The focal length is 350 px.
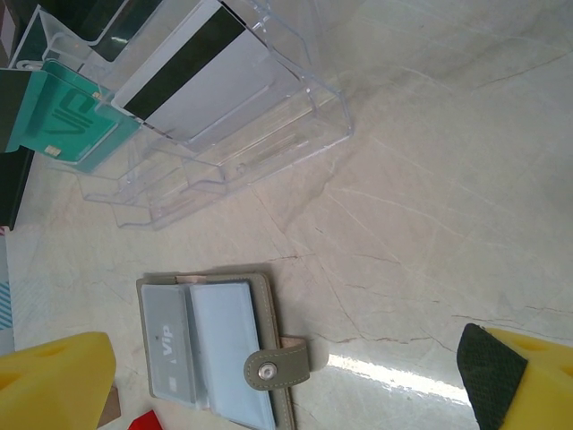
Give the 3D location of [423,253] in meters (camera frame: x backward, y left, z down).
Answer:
(-0.161, -0.065, 0.017)

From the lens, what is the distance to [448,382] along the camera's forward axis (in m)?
0.157

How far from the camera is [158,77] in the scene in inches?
6.65

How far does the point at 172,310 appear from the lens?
0.271 metres

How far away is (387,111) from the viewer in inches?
6.56

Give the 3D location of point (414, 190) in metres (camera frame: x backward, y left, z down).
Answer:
(-0.161, -0.061, -0.012)

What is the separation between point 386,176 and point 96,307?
0.357m

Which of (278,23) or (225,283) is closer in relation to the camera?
(278,23)

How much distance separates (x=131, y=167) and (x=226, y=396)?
0.210 m

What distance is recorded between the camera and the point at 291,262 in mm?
210

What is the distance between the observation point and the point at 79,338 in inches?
3.27

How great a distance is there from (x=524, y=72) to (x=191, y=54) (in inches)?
5.36

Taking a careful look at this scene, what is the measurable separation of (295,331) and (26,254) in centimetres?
51.2

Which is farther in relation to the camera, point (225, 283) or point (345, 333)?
point (225, 283)

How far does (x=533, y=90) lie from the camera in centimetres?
13.1

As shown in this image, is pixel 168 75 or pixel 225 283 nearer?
pixel 168 75

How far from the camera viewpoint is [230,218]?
240mm
